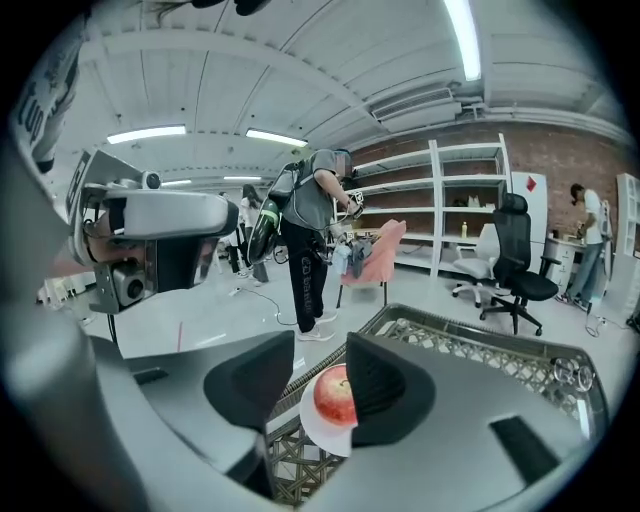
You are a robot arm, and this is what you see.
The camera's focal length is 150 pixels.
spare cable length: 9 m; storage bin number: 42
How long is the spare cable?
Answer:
9 m
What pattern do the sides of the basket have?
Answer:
An open lattice weave
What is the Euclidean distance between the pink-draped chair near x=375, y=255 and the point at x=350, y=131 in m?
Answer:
2.91 metres.
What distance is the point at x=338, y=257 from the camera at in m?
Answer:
1.28 metres.
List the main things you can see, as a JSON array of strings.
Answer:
["robot gripper", "red apple", "white plate", "basket", "people", "black office chair", "white shelves", "pink cloth", "ceiling lights", "brick wall"]
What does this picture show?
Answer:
A robot gripper is held over a basket with a round red fruit in it, in a large bright room where several people are standing or working.
